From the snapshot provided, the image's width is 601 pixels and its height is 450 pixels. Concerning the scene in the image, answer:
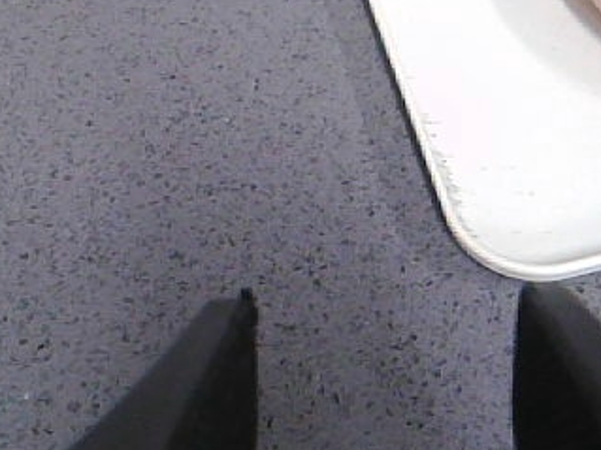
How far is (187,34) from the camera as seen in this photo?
40.5cm

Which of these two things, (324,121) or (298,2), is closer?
(324,121)

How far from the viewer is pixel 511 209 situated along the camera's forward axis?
0.334m

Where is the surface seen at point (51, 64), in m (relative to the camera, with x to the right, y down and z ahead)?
(-0.106, -0.069, 0.401)

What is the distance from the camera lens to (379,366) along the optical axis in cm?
31.0

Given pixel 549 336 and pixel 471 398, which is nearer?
pixel 549 336

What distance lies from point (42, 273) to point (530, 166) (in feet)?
0.593

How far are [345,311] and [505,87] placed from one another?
11.6cm

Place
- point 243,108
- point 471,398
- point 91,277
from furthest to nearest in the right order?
1. point 243,108
2. point 91,277
3. point 471,398

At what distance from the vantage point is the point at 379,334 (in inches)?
12.42

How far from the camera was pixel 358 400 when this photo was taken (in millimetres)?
304

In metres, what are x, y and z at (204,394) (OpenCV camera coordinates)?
(-0.009, 0.016, 0.092)

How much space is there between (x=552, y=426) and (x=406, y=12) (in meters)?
0.316

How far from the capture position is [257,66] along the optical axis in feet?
1.281

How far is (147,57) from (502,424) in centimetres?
21.3

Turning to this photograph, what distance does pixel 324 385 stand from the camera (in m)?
0.308

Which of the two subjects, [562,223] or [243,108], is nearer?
[562,223]

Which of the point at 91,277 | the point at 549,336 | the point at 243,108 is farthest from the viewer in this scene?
the point at 243,108

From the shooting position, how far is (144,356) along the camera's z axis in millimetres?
321

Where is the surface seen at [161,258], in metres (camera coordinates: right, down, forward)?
(-0.049, 0.012, 0.341)

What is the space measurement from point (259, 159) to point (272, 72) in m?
0.046

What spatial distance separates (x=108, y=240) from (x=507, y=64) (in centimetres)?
17.1

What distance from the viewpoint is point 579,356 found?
0.314 ft
